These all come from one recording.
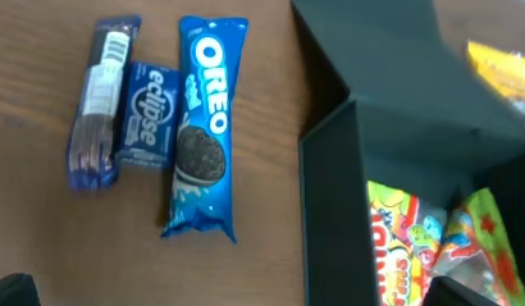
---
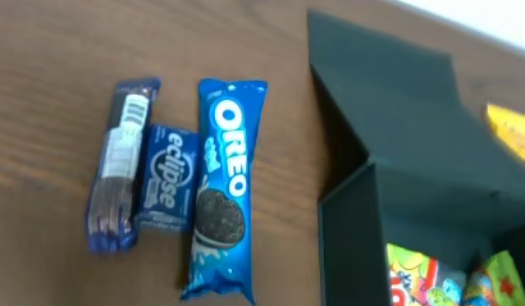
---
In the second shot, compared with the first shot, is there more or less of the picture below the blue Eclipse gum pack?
less
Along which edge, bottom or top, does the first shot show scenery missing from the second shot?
bottom
